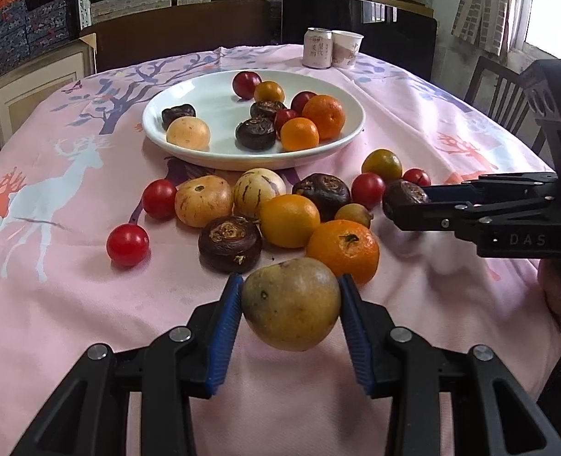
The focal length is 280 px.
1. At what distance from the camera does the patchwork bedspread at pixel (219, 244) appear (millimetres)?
not found
2. At which pixel can you see a yellow-brown fruit, and how far away, in millimetres?
(291, 303), 101 mm
3. Let me know the depth of the paper cup. Give it in millimetres.
roughly 517 mm
4. How far off is the spot at (163, 187) from whoever took this picture (millimetres)?
roughly 200 mm
5. Give the pixel coordinates of a white plate.
(202, 102)
